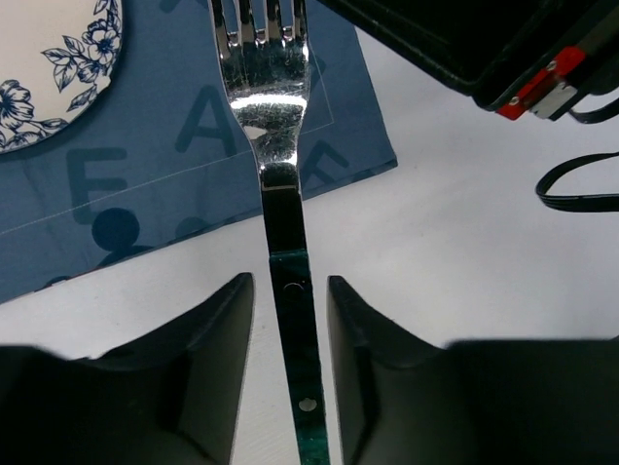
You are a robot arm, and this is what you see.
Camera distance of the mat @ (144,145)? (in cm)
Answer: 29.6cm
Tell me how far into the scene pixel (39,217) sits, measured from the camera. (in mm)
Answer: 274mm
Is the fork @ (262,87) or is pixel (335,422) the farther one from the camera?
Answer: pixel (335,422)
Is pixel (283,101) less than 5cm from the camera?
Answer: no
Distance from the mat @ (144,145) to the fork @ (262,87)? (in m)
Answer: 0.221m
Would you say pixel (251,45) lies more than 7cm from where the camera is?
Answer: yes
